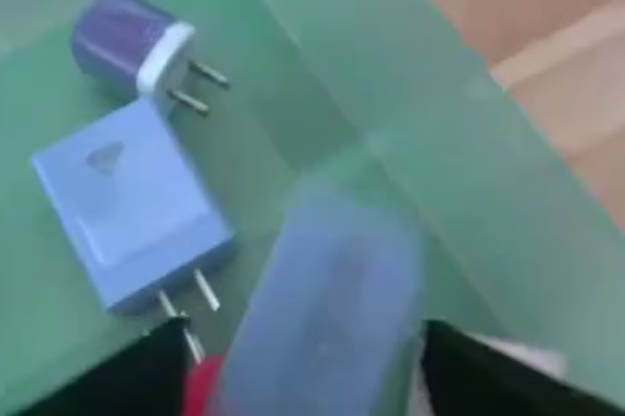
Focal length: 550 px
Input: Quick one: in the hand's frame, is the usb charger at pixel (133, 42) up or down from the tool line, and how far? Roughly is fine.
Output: Up by 58 millimeters.
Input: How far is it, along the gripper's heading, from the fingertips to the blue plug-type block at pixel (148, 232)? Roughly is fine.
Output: 60 millimeters.
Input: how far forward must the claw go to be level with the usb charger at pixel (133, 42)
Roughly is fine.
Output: 94 millimeters.
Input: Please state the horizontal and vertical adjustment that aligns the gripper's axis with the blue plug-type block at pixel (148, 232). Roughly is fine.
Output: Left by 42 millimeters and up by 3 millimeters.
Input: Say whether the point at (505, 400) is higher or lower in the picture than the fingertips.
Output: Lower.
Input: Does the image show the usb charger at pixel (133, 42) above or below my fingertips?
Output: Above.
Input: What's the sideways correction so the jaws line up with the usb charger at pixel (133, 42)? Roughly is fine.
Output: Left by 49 millimeters.
